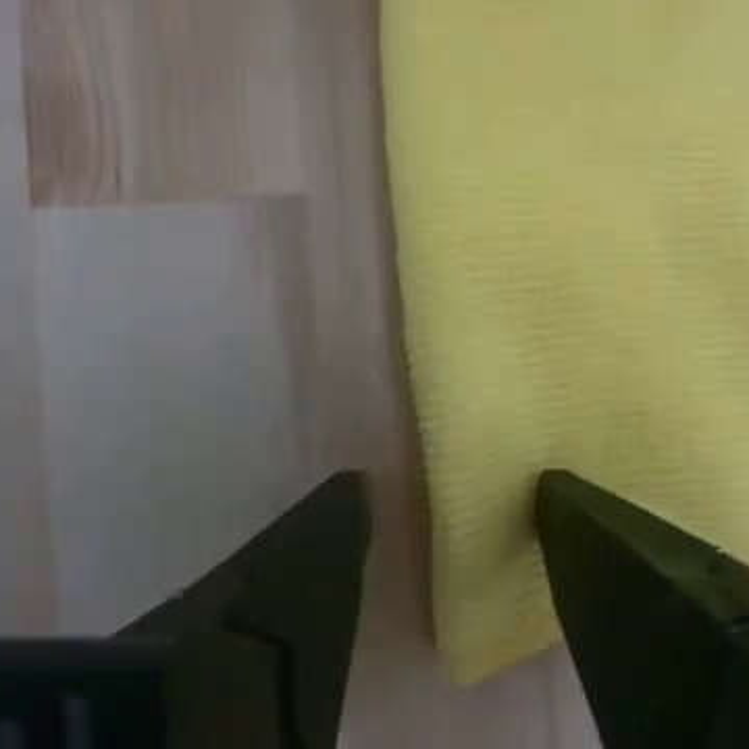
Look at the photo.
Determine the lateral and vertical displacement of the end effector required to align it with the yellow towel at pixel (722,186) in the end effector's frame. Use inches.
right: 1.7 inches / up: 1.8 inches
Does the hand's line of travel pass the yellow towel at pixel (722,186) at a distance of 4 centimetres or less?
no
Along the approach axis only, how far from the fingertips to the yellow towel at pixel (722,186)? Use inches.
0.6 inches
